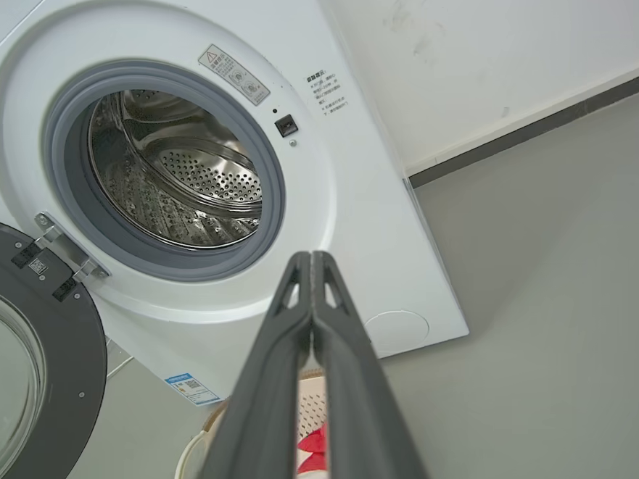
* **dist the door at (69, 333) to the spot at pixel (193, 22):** 0.479 m.
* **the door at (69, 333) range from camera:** 0.528 m.
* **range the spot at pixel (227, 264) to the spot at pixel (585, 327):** 0.583 m.
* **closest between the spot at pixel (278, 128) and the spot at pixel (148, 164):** The spot at pixel (278, 128).
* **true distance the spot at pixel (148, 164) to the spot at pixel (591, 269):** 0.973 m.
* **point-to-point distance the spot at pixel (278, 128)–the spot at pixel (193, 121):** 0.478 m.
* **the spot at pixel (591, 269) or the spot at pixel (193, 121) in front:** The spot at pixel (591, 269).
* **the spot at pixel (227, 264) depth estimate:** 0.572 m.
